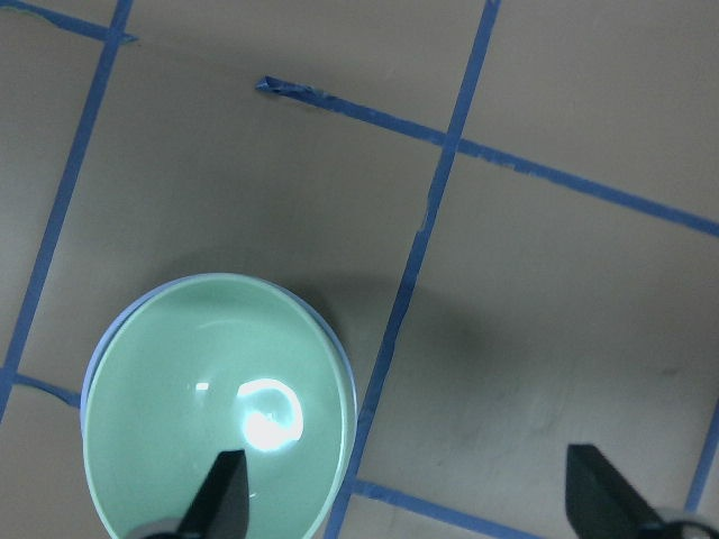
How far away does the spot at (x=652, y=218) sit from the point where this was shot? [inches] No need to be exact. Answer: Around 14 inches.
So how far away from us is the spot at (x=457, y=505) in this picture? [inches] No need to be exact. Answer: 14 inches from the camera.
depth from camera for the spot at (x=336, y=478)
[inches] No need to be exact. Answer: 11 inches from the camera.
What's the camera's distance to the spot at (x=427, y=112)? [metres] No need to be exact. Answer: Its depth is about 0.36 metres.
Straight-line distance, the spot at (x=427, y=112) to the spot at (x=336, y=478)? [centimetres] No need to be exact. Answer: Roughly 24 centimetres in a straight line.
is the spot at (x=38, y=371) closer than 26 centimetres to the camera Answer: no
